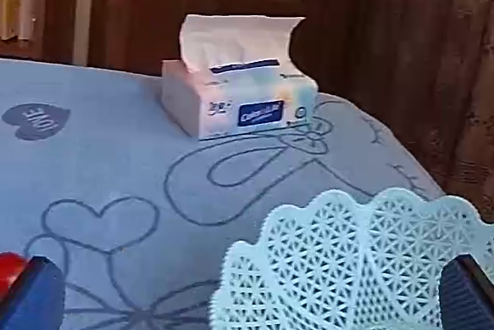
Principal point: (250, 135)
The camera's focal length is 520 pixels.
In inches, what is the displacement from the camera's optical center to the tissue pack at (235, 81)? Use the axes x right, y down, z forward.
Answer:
(-0.4, -1.4, 18.3)
